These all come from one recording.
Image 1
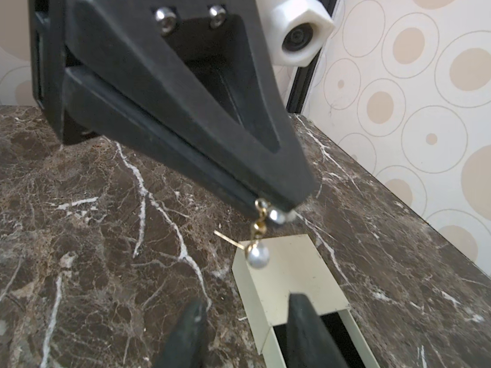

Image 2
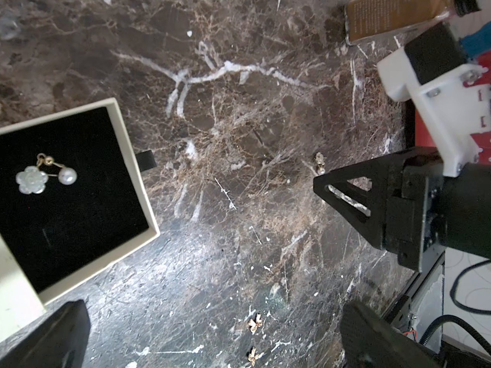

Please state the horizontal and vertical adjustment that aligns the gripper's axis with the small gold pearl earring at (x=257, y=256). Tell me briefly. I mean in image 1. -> 0.3 centimeters right and 1.7 centimeters up, roughly.
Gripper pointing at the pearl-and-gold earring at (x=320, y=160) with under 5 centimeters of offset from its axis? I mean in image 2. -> No.
